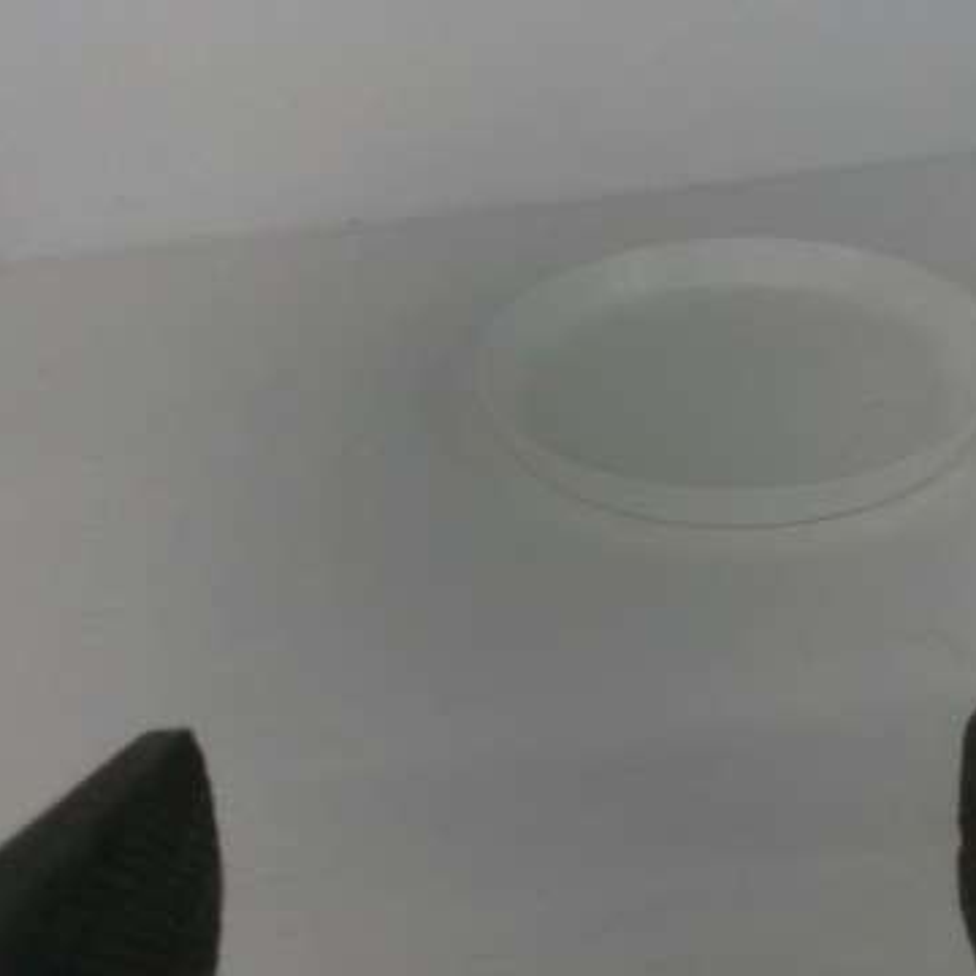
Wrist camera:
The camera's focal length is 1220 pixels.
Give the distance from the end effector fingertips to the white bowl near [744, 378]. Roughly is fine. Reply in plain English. The straight-line distance between the gripper tips and the white bowl near [744, 378] is 35 centimeters.
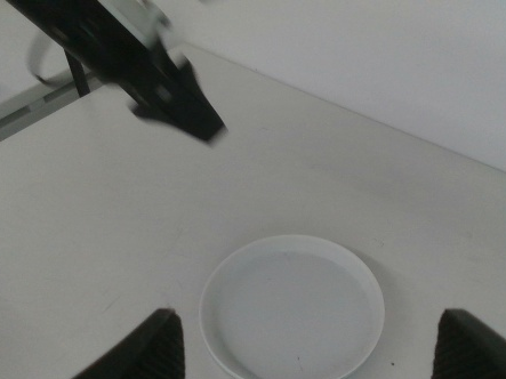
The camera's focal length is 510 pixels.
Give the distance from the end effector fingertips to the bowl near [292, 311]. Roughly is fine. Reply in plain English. The straight-line distance between the gripper tips and the bowl is 42 centimeters.
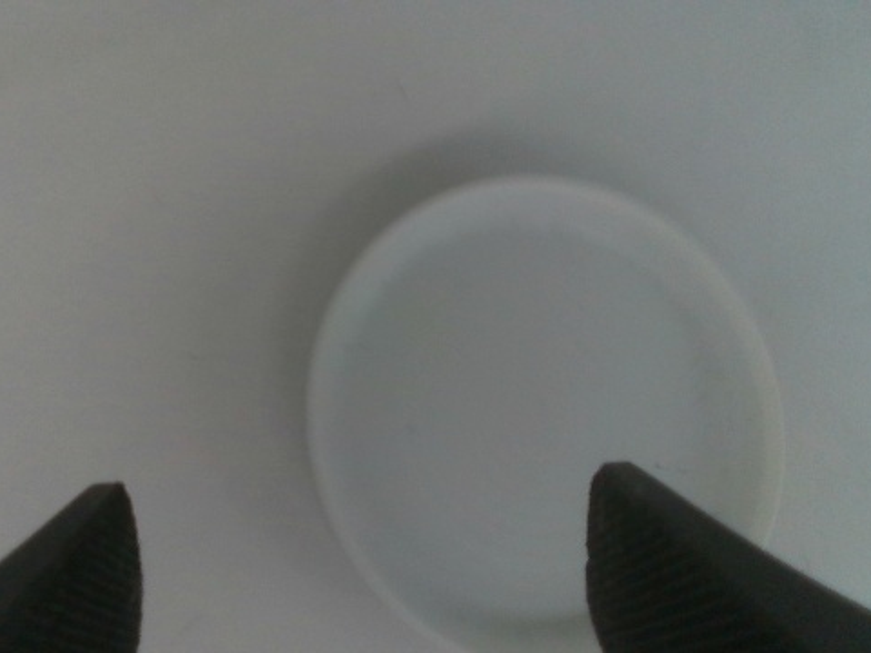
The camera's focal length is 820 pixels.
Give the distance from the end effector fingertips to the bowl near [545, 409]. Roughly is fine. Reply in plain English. The straight-line distance between the gripper tips and the bowl is 23 centimeters.
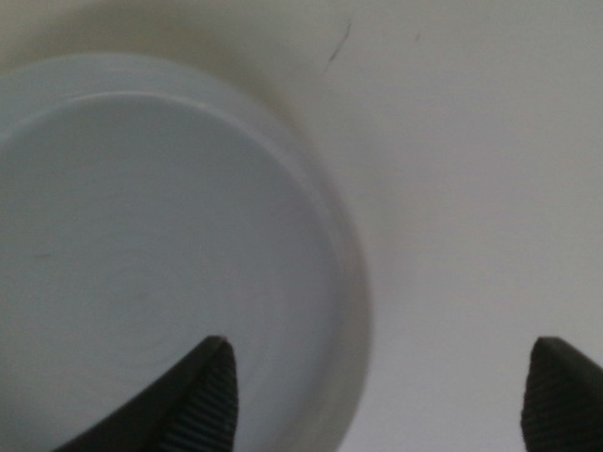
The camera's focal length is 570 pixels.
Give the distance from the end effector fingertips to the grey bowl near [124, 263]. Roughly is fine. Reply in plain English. The straight-line distance between the gripper tips and the grey bowl near [124, 263] is 12 centimeters.
